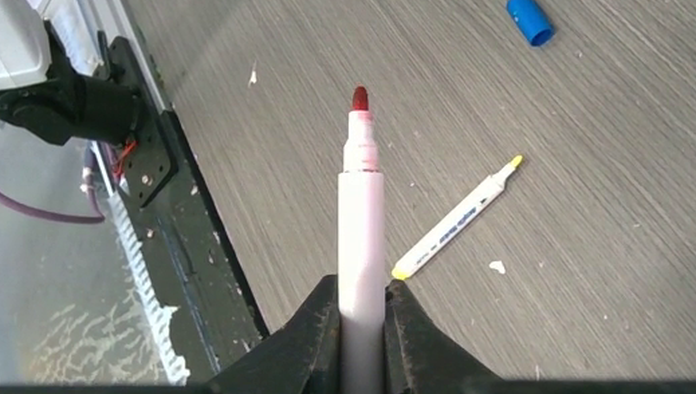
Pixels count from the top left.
Prompt: Taking the white pen near x=358, y=213 as the closer one, how much farther is point x=246, y=190?
Response: 389mm

Prompt: Is point x=333, y=327 nearer to the point the photo was taken from than the yellow-tipped pen near x=455, y=220? (yes/no)
Response: Yes

Prompt: Need the camera-distance difference: point x=201, y=71 minus point x=451, y=333.
Response: 203mm

Prompt: Who is nearer to the camera, point x=451, y=349 or the blue cap near x=530, y=19?
Response: Point x=451, y=349

Prompt: Guess how far point x=303, y=351 is from the lens.
Response: 94mm

Prompt: I need to know if point x=565, y=330 is closer than 220mm to the camera. (yes/no)
Response: No

